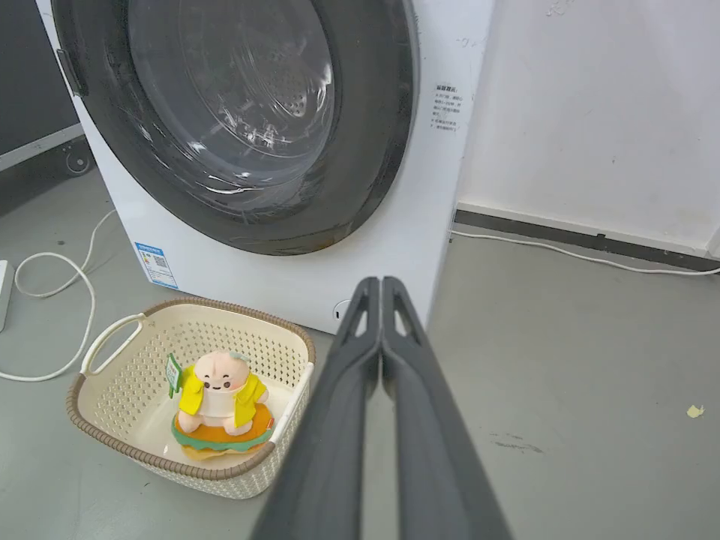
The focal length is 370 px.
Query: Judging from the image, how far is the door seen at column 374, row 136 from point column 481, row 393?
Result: The door seen at column 374, row 136 and point column 481, row 393 sit about 50.1 centimeters from each other.
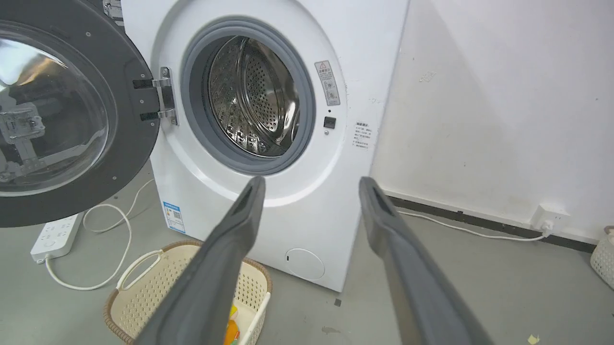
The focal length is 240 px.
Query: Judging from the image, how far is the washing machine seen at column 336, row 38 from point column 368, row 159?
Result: The washing machine seen at column 336, row 38 and point column 368, row 159 sit about 21.7 centimeters from each other.
